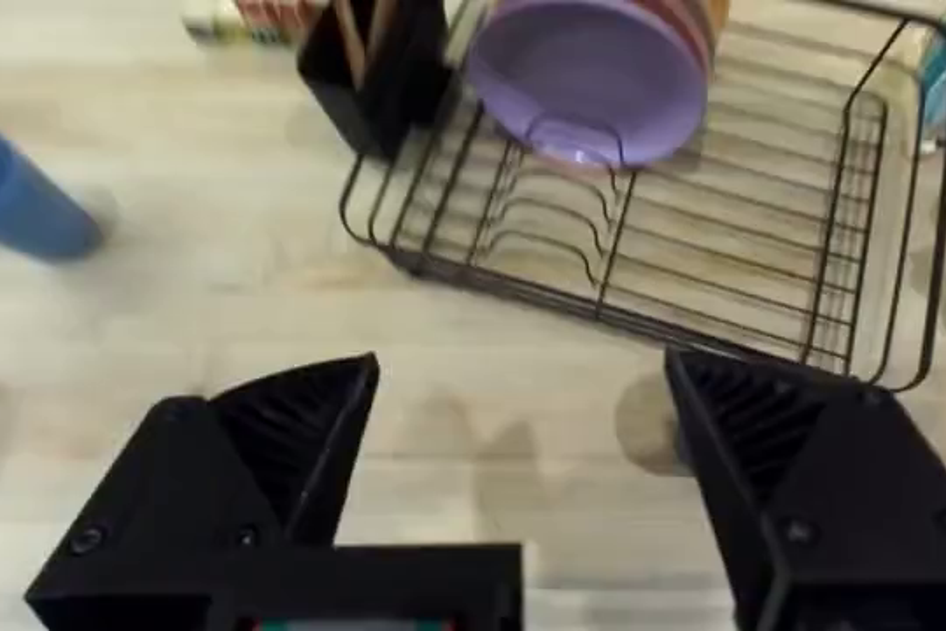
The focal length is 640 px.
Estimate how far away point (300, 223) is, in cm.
53.8
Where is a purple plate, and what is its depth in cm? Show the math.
Pixel: (584, 70)
Edge pixels: (470, 82), (705, 82)
Size in the image = 705 - 470 = 235 px
Physical size ≈ 17.4 cm
Depth = focal length * physical size / size in the image = 640 * 17.4 / 235 = 47.4 cm
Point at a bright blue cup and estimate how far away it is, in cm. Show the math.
Pixel: (7, 207)
Edge pixels: (1, 242), (32, 163)
Size in the image = sqrt((32 - 1)^2 + (242 - 163)^2) = 85 px
Physical size ≈ 6.2 cm
Depth = focal length * physical size / size in the image = 640 * 6.2 / 85 = 46.7 cm
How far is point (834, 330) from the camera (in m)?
0.50
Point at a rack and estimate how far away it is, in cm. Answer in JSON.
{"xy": [752, 251], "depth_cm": 52.3}
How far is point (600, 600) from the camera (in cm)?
44.9
